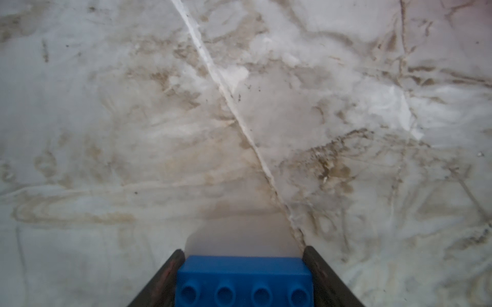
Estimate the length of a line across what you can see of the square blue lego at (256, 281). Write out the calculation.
True size ≈ 6.2 cm
Endpoints: (176, 281), (312, 281)
Size in the image = 312 − 176 = 136 px
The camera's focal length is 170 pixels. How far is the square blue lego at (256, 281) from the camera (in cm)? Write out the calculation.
Distance = focal length × true size / size in the image = 170 × 6.2 / 136 = 7.8 cm
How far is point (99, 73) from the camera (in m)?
0.12
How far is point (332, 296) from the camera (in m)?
0.06
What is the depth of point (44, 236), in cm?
10.3
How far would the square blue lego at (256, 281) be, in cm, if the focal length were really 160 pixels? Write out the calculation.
Distance = focal length × true size / size in the image = 160 × 6.2 / 136 = 7.3 cm
